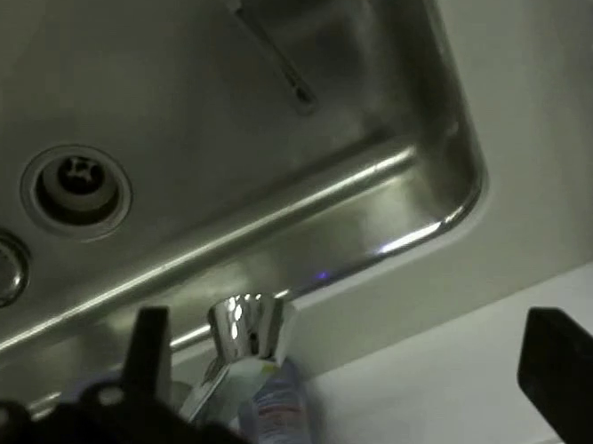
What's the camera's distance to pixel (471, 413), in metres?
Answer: 0.611 m
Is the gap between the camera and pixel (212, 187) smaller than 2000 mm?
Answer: Yes
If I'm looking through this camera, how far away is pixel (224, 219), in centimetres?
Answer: 70.8 cm
